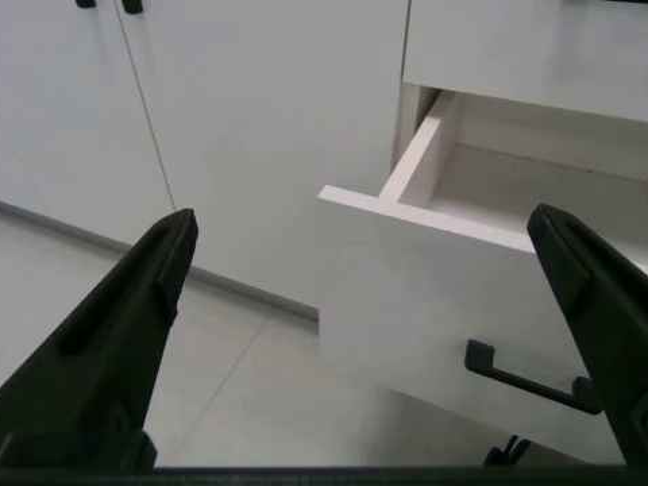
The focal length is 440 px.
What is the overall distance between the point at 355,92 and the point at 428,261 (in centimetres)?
28.7

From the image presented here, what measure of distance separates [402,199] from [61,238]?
3.075 feet

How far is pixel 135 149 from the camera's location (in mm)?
737

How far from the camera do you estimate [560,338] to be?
312 millimetres

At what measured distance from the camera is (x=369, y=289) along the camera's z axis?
358mm

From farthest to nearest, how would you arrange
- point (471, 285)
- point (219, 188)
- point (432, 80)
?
point (219, 188) → point (432, 80) → point (471, 285)

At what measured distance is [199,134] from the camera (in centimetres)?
66.2

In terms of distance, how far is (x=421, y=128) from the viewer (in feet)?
1.62

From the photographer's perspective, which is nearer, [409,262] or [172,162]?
[409,262]

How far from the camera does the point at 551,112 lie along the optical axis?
0.64m

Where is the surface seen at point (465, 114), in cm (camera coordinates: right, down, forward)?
(21.9, -19.9, 68.5)

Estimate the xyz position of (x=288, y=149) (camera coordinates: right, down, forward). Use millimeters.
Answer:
(-49, -127, 612)

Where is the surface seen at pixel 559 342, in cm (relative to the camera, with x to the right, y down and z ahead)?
(17.0, 7.2, 31.4)

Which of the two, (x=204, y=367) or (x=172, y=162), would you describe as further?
(x=204, y=367)

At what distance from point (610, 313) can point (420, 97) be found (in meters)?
0.46

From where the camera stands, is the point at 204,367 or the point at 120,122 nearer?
the point at 120,122

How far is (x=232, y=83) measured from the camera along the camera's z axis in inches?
23.12

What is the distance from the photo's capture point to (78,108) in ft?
2.42

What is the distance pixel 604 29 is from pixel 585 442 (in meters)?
0.37

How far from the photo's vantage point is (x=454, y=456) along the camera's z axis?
687 millimetres

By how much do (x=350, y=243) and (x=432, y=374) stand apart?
15.4cm

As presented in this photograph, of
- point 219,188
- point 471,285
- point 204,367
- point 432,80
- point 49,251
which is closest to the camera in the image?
point 471,285

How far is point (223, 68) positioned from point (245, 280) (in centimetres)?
37.7
